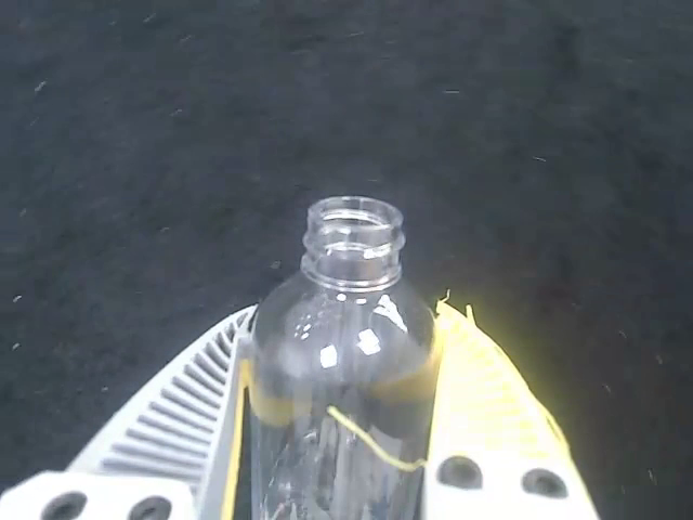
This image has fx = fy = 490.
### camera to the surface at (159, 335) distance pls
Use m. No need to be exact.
0.18 meters.

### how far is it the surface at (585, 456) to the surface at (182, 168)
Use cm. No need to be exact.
19 centimeters.

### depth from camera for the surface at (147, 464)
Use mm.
82 millimeters.

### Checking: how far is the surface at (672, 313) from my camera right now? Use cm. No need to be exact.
19 centimeters.

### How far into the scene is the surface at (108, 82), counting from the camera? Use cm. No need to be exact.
18 centimeters.

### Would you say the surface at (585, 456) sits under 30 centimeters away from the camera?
Yes.

